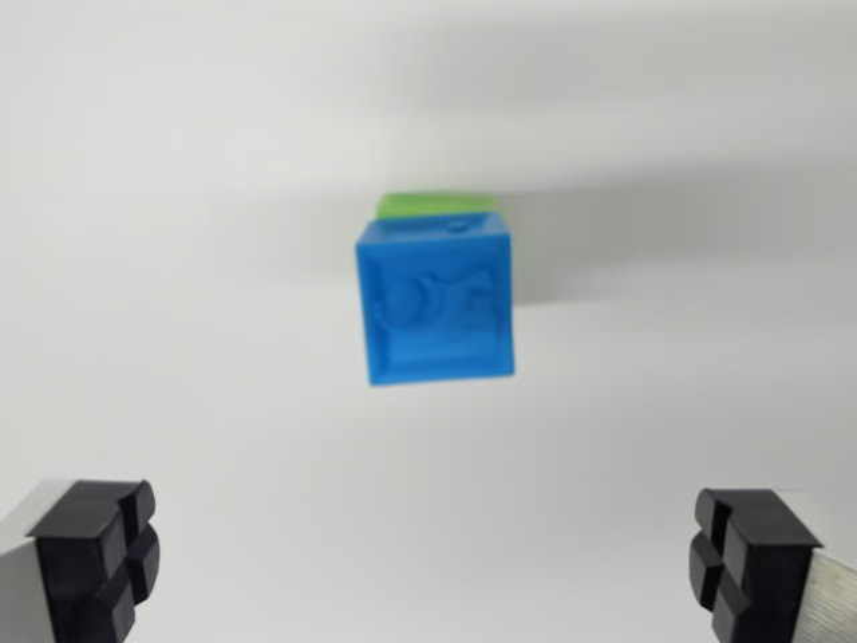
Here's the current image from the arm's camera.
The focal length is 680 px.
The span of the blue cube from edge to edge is 52 mm.
